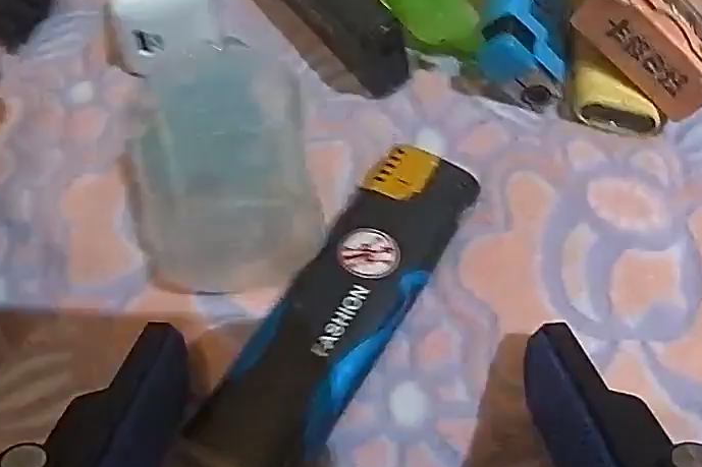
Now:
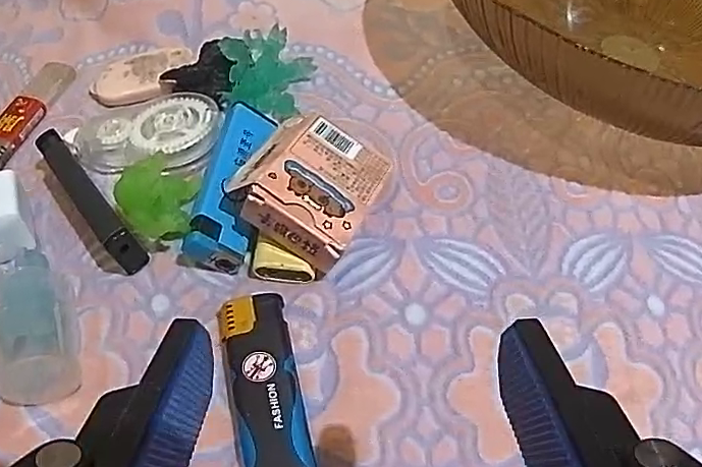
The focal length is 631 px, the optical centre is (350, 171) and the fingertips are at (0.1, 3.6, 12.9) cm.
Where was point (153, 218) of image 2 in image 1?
[434, 9]
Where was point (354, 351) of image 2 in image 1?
out of view
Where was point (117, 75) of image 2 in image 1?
out of view
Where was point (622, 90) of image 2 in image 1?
out of view
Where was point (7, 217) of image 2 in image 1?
out of view
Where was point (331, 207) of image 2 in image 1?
[699, 29]
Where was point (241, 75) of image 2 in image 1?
out of view
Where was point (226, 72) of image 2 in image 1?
out of view
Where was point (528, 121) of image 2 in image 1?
out of view
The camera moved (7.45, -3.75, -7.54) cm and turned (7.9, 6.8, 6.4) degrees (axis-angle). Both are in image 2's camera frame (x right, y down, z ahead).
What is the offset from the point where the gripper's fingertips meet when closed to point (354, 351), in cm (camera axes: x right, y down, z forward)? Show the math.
In image 1: out of view, so can't triangulate
Depth ≈ 21.7 cm
Right of the camera ≈ 0.1 cm
Down from the camera ≈ 6.4 cm
Offset = (right, down, depth) - fingertips = (0.1, 6.4, 21.7) - (0.1, 3.6, 12.9) = (0.0, 2.8, 8.8) cm
Would closing now pinch that exact spot? no
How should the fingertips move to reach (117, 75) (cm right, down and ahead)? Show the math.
In image 1: out of view, so can't triangulate
Depth ≈ 31.2 cm
Right of the camera ≈ -12.2 cm
Down from the camera ≈ -5.0 cm
Offset = (right, down, depth) - fingertips = (-12.2, -5.0, 31.2) - (0.1, 3.6, 12.9) = (-12.3, -8.6, 18.3) cm
Would closing now pinch that exact spot? no
